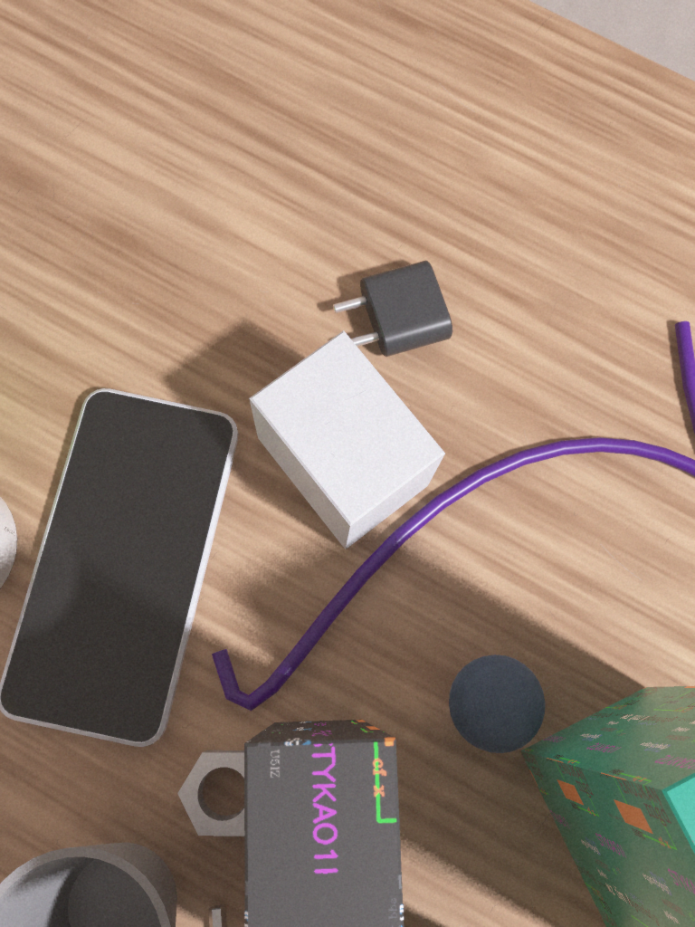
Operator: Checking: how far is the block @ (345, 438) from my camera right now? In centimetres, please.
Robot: roughly 36.5 cm
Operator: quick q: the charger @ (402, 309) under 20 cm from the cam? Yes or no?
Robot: no
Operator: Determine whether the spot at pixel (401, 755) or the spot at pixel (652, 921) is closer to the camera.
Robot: the spot at pixel (652, 921)
